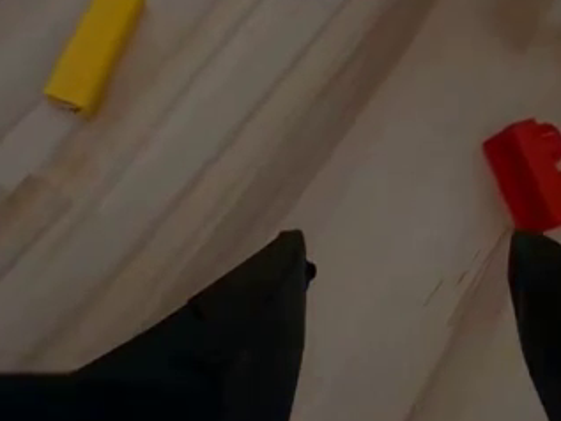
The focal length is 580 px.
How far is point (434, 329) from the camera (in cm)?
31.7
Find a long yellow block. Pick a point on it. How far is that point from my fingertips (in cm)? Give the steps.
Where the fingertips would meet: pixel (416, 262), depth ≈ 11.0 cm
Long yellow block: pixel (78, 84), depth ≈ 29.3 cm
Ahead = object depth − fingertip depth = 29.3 − 11.0 = 18.3 cm
Right of the fingertips ≈ -15.6 cm
Down from the fingertips ≈ -5.9 cm
Total distance = √(ahead² + right² + down²) = √(18.3² + (-15.6)² + (-5.9)²) = 24.8 cm
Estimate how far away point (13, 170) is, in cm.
28.7
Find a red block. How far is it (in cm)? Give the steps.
Position in the image: (542, 190)
Edge pixels: (516, 125), (559, 226)
Apparent size = √((559 − 516)² + (226 − 125)²) = 110 px
True size ≈ 6.1 cm
Depth = focal length × true size / apparent size = 580 × 6.1 / 110 = 32.2 cm
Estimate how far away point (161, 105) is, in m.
0.315
